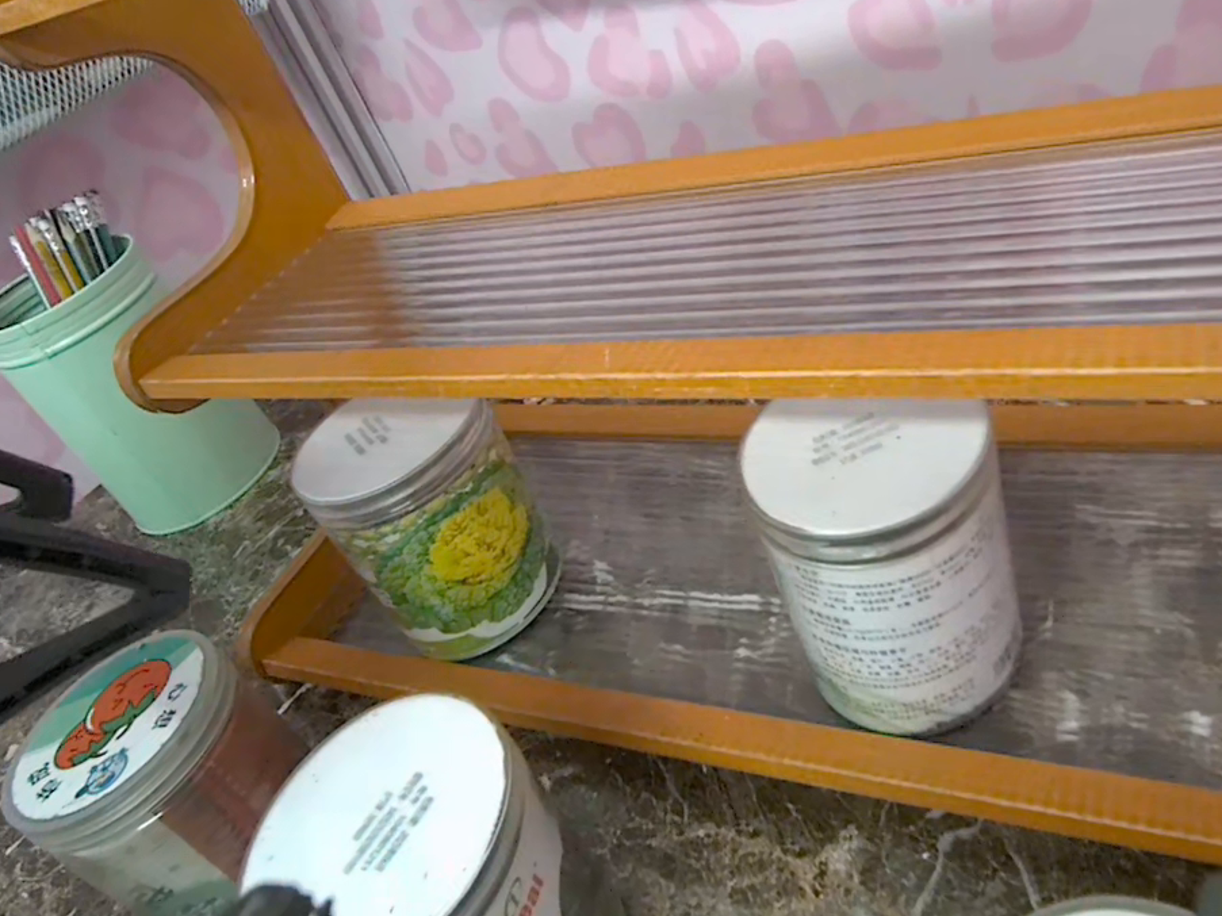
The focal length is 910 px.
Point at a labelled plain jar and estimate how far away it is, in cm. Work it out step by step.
Position in the image: (874, 486)
Endpoints: (777, 578), (1006, 545)
Size in pixels = sqrt((1006 - 777)^2 + (578 - 545)^2) = 231 px
Actual size: about 7.6 cm
Depth = focal length * actual size / size in pixels = 910 * 7.6 / 231 = 29.9 cm
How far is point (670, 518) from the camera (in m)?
0.479
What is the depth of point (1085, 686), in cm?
34.5
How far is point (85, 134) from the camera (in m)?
0.708
